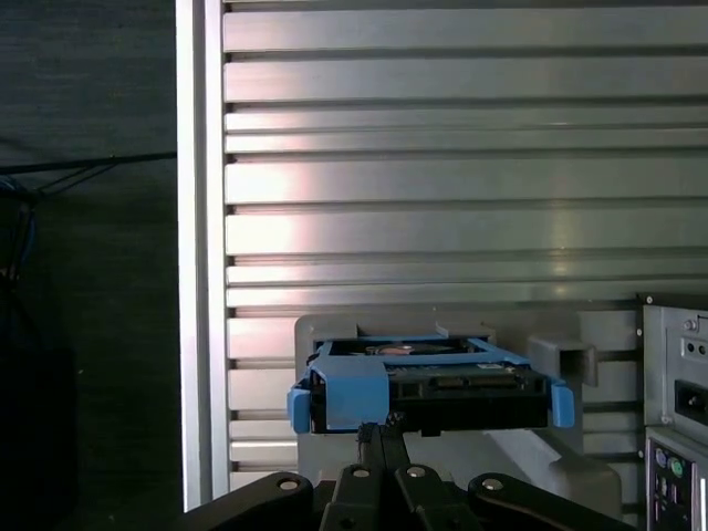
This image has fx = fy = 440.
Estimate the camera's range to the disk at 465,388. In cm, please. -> about 18.5 centimeters
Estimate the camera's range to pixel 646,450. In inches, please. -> about 12.9 inches
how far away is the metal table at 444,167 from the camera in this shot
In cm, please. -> about 33.9 centimeters
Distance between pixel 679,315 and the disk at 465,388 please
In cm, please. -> about 22.6 centimeters
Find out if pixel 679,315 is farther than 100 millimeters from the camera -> yes
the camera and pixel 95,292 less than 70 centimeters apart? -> no
